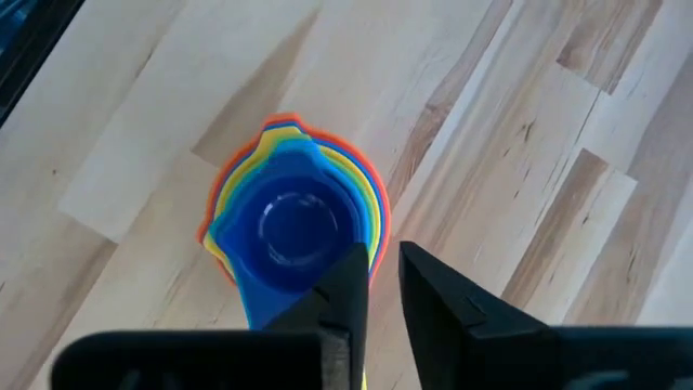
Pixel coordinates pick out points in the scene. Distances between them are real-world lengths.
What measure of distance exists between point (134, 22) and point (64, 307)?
0.177 meters

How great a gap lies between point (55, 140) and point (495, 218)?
27.5cm

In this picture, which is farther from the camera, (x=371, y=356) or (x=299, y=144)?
(x=371, y=356)

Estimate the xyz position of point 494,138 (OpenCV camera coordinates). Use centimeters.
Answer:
(9.1, -3.7, 22.6)

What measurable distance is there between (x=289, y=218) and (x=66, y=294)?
0.532ft

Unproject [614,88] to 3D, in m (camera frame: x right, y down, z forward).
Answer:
(0.175, -0.072, 0.232)

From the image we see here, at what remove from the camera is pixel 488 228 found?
0.224 m

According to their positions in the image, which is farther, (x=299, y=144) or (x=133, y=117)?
(x=133, y=117)

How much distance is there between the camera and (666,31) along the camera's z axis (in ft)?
0.774

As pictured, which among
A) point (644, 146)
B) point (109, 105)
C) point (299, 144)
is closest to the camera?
point (299, 144)

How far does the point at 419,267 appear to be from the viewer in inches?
3.34

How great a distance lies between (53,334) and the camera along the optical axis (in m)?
0.206

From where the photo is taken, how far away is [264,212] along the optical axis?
5.88 inches

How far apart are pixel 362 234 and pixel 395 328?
98 mm

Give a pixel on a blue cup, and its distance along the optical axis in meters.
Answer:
(291, 226), 0.150 meters

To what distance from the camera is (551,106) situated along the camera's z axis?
22.9 cm

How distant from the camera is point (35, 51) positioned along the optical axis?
0.210 m

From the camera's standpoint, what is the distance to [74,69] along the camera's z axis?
8.30 inches
